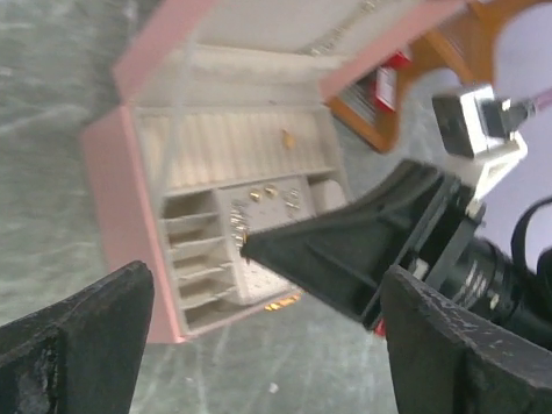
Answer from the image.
How far are the tips of the gripper jaws from the box at 295,5?
About 254 mm from the box at 295,5.
